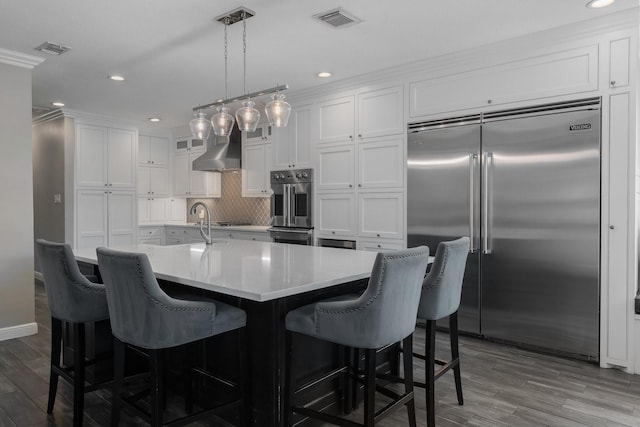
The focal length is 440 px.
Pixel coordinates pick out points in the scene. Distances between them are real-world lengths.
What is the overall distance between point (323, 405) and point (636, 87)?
2.93 m

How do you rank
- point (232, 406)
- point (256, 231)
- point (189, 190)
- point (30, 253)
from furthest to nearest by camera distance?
point (189, 190) > point (256, 231) > point (30, 253) > point (232, 406)

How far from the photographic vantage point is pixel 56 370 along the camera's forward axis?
2.46 meters

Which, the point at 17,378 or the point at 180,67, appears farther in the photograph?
the point at 180,67

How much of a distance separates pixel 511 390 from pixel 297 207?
3014 mm

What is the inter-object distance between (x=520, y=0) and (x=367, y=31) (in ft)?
3.44

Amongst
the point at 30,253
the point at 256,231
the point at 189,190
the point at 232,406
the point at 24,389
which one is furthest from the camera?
the point at 189,190

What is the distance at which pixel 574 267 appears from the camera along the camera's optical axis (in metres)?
3.26

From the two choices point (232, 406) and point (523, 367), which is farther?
point (523, 367)

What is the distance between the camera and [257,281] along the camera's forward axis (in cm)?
193

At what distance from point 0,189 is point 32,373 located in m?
1.70

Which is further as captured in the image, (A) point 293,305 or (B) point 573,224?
(B) point 573,224

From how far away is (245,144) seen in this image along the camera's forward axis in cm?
613

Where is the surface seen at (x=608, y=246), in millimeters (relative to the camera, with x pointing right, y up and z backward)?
(2059, -236, -3131)

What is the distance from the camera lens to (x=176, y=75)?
14.4 ft

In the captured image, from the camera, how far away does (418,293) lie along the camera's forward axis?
6.64ft

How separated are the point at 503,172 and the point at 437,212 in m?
0.67

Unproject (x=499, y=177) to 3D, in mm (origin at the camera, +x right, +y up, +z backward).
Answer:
(1470, 295, -3592)

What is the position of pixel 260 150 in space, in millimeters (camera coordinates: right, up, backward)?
(-804, 852, -5930)

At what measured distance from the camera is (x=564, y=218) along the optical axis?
3291 millimetres

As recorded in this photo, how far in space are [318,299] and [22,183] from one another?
3.20 m

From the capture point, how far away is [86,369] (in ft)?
9.20

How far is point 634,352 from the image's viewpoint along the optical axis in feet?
9.98
